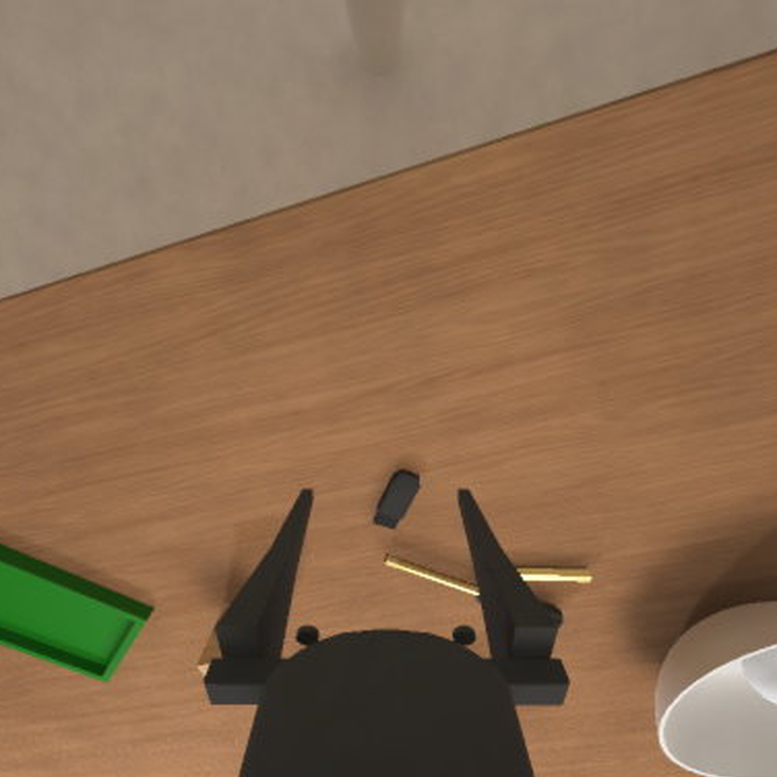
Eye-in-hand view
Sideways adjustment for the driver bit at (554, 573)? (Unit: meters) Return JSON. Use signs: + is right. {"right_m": 0.12}
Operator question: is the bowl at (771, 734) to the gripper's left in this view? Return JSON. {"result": false}
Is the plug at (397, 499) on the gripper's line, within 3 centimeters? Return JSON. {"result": false}
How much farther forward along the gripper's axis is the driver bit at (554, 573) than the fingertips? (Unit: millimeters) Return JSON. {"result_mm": 70}
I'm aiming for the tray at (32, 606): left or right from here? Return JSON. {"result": "left"}
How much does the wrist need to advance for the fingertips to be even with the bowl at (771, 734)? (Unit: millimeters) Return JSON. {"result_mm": 44}
